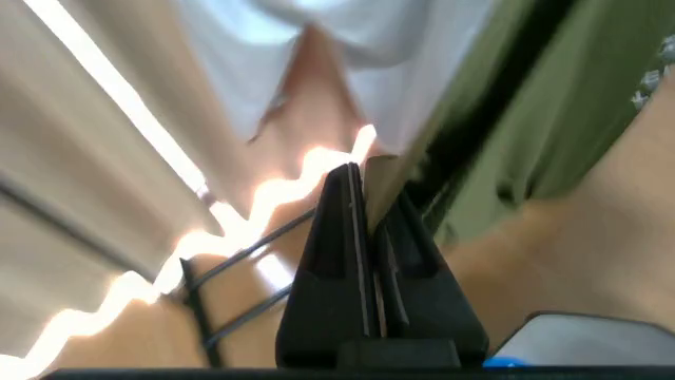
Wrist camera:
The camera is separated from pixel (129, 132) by 686 mm.
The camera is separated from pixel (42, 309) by 916 mm.
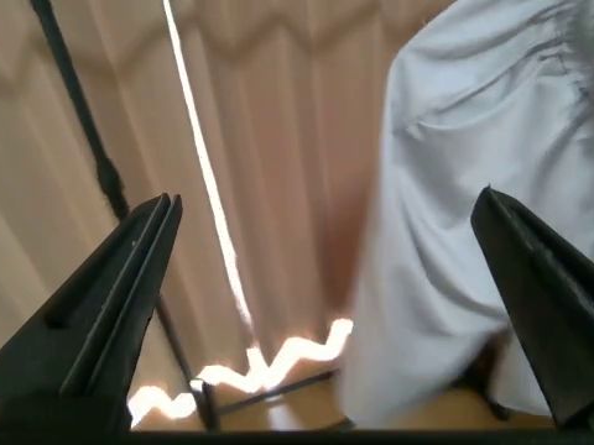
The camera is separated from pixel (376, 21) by 834 mm.
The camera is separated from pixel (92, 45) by 708 mm.
